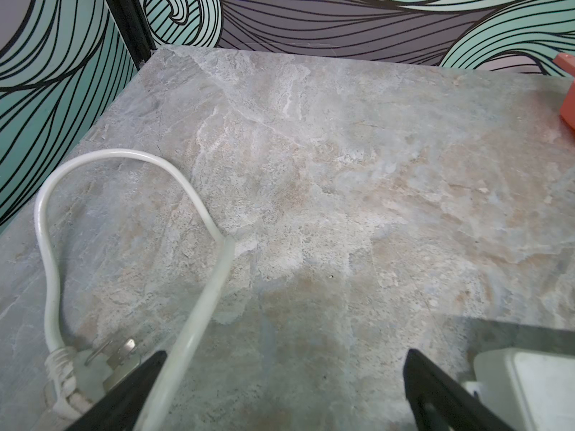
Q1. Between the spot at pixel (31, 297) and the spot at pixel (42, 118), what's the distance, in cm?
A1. about 20.2 cm

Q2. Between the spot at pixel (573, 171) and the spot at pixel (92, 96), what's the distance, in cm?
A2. about 54.2 cm

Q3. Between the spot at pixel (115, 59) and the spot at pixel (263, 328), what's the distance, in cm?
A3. about 40.7 cm

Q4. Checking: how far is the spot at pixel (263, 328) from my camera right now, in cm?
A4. about 15.1 cm

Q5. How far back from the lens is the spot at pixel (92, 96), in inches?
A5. about 12.5 in

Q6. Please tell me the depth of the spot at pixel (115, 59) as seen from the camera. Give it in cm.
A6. about 34.7 cm

